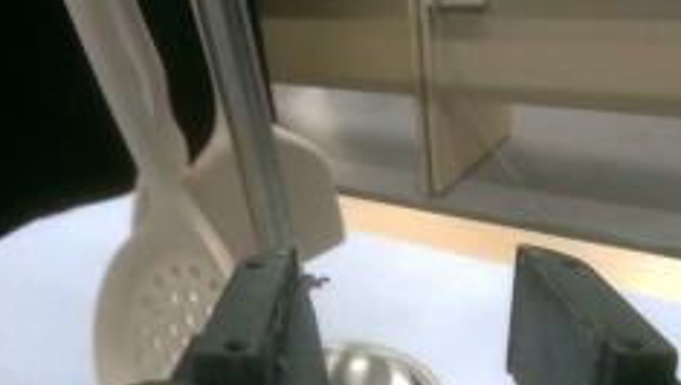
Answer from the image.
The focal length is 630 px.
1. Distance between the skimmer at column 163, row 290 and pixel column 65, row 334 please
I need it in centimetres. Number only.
23.8
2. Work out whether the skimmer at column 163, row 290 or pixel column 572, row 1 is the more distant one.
pixel column 572, row 1
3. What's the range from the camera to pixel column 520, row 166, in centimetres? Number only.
208.9
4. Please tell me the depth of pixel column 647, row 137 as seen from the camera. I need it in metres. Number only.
2.133
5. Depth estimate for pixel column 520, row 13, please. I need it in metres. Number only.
1.622
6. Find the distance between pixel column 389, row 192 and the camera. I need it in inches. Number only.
80.5
